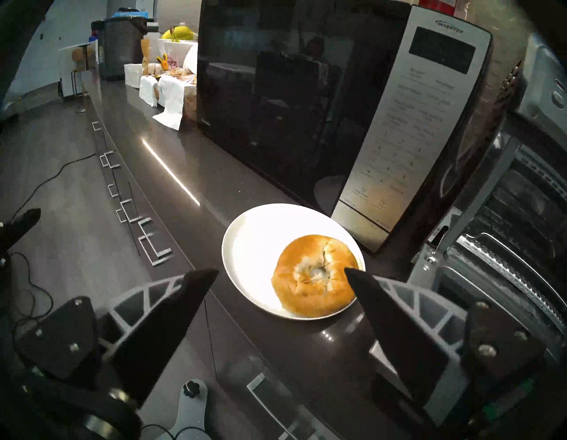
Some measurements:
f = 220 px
Question: I need to know if the bagel at <315, 275> is closer than 40 cm to the camera.
A: Yes
B: No
Answer: A

Question: What depth would a depth sensor at the camera report for the spot at <302, 175>?
A: 67.1 cm
B: 129.1 cm
C: 18.1 cm
D: 34.9 cm
Answer: D

Question: How much larger is the depth of the white plate at <245, 245> than that of the spot at <424, 29>?
A: 6.3 cm
B: 11.8 cm
Answer: B

